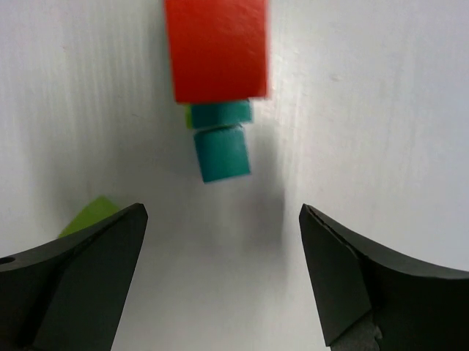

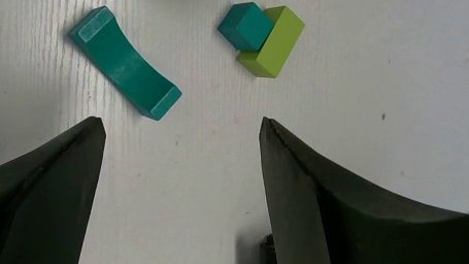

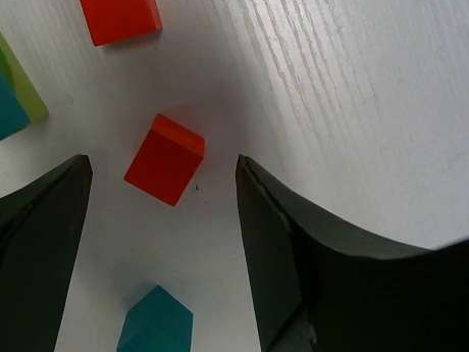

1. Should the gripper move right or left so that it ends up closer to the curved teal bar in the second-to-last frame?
left
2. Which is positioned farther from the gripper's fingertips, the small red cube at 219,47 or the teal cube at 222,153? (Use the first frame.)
the small red cube
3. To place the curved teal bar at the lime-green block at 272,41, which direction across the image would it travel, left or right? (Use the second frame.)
right
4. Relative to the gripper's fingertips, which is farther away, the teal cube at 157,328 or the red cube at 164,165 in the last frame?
the teal cube
